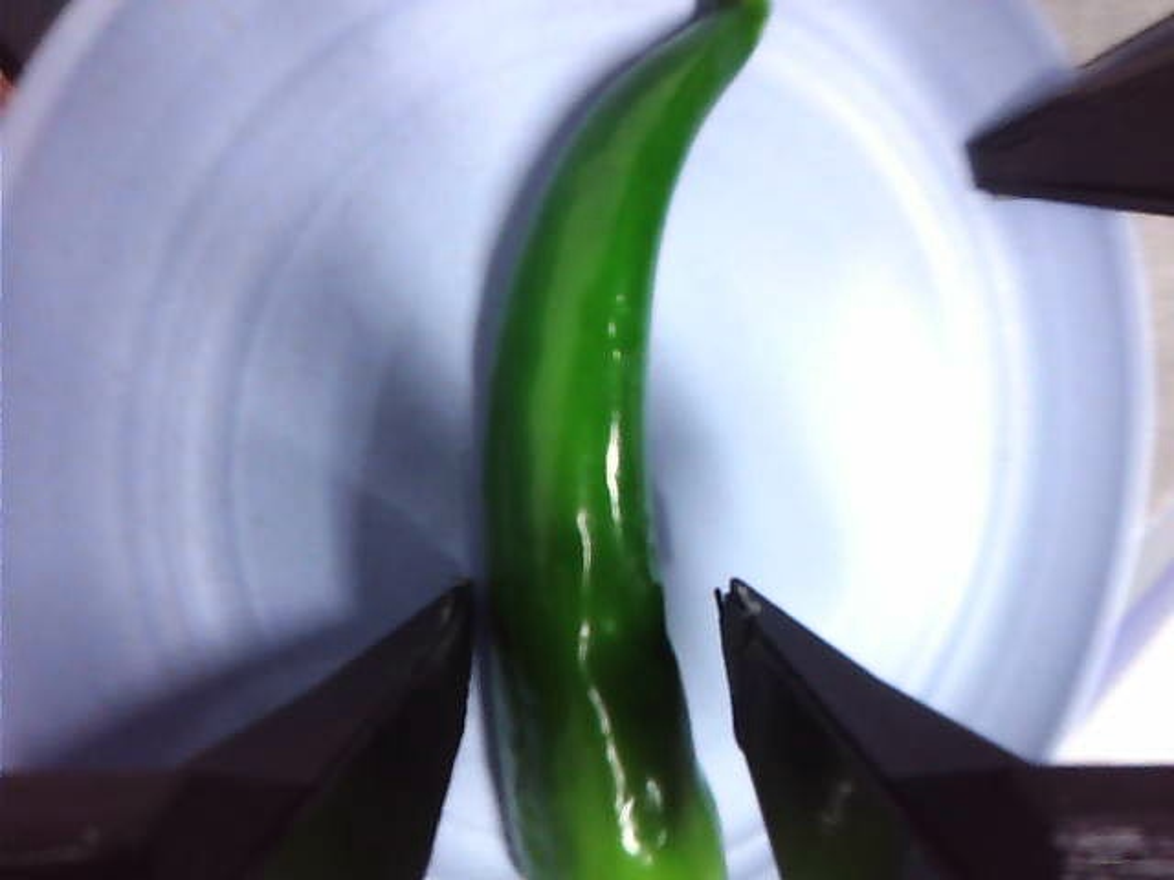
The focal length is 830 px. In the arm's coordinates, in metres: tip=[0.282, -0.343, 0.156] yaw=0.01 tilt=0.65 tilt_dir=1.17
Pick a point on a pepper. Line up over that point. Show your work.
Pepper: pixel (578, 516)
Where the gripper would land: (599, 609)
Offset right in the image ~ -0.007 m
Offset up in the image ~ 0.013 m
Image right, in the arm's axes = (cos(yaw), sin(yaw)) = (cos(0.01), sin(0.01)) = (1.000, 0.010)
Image up, in the arm's axes = (-sin(yaw), cos(yaw)) = (-0.010, 1.000)
Move = offset right * image right + offset up * image up = -0.007 * (1.000, 0.010) + 0.013 * (-0.010, 1.000) = (-0.007, 0.013) m
Target = tip + move = (0.282, -0.343) + (-0.007, 0.013) = (0.275, -0.330) m
Length of the move = sqrt((-0.007)**2 + 0.013**2) = 0.015 m
Already lined up (within 0.02 m)? 0.015 < 0.02, so yes
